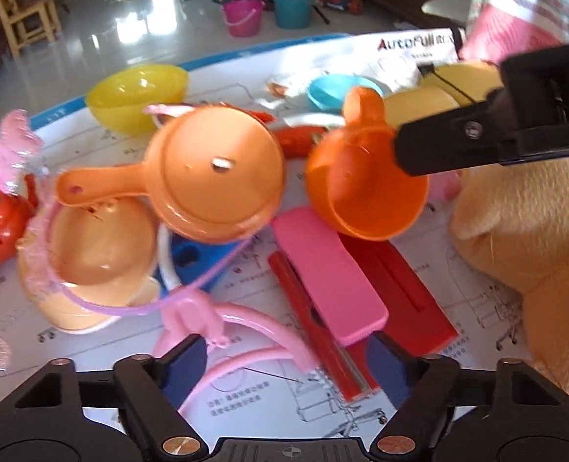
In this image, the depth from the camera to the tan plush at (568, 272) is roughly 6.3 inches.
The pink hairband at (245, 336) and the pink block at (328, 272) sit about 2.4 inches from each other.
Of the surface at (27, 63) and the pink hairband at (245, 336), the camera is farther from the surface at (27, 63).
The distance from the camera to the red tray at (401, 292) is 8.2 inches.
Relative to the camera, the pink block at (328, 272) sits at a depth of 8.2 inches.
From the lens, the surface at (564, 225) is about 6.4 inches away.
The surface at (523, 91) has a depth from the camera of 2.5 inches.
